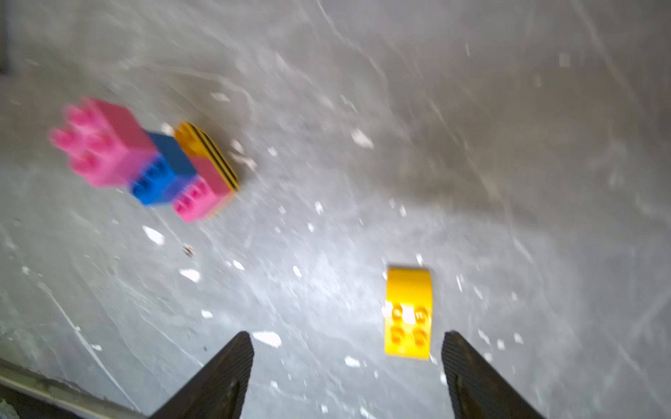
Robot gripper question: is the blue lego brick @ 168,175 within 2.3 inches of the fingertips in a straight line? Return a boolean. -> False
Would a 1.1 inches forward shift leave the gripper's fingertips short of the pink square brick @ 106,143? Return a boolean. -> True
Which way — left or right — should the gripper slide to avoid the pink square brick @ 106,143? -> Right.
